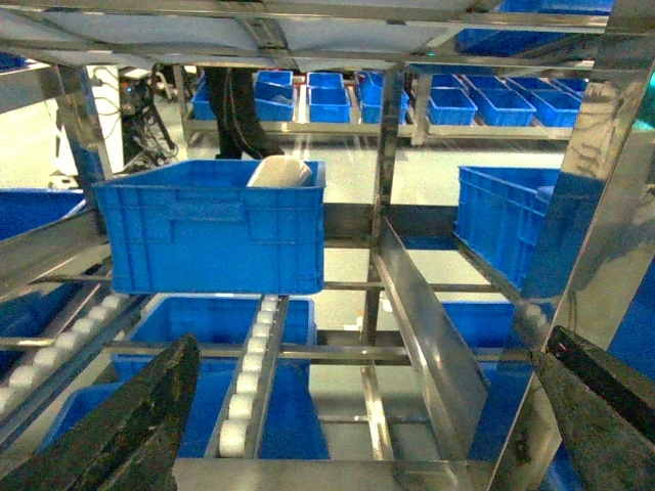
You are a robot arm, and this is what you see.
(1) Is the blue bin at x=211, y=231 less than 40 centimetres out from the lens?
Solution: no
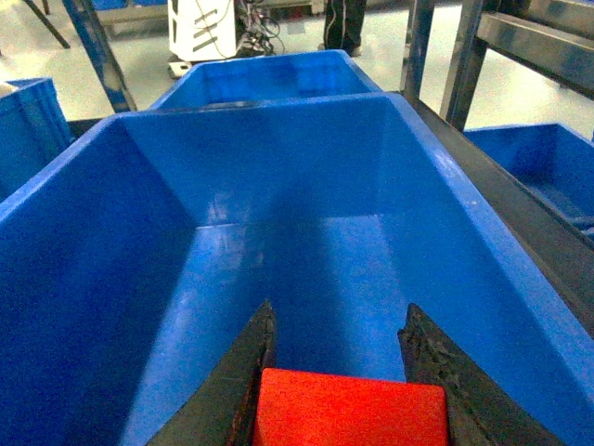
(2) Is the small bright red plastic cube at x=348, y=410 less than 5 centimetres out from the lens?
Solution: no
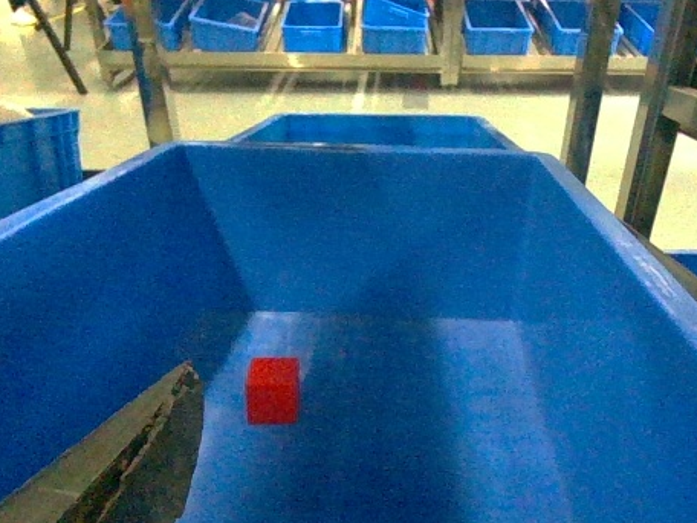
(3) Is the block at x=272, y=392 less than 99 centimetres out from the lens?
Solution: yes
